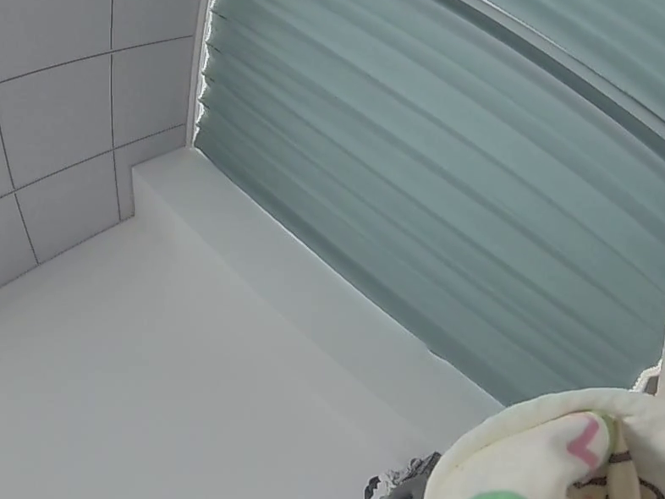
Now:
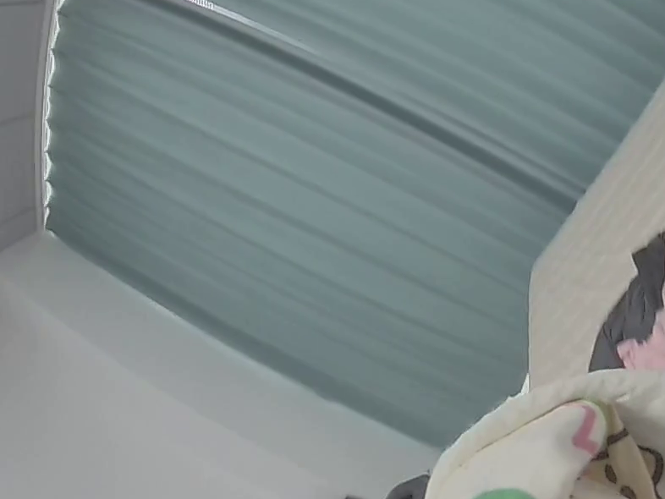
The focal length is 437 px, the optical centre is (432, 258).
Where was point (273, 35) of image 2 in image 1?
out of view
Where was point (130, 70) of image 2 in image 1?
[294, 3]
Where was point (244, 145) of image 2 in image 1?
[401, 89]
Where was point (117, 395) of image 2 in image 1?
[238, 310]
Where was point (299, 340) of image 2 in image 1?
[423, 290]
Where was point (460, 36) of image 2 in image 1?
[641, 5]
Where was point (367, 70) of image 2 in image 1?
[538, 28]
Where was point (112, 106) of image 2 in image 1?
[272, 37]
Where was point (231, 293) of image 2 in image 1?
[364, 232]
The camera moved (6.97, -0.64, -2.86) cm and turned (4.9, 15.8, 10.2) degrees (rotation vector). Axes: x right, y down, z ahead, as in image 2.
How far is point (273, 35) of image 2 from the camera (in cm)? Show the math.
Match in image 1: out of view, so can't triangulate
Estimated depth ≈ 145.3 cm
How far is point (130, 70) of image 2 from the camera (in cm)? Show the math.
Match in image 1: (294, 3)
Lens distortion: too large to triangulate
Estimated depth ≈ 161.3 cm
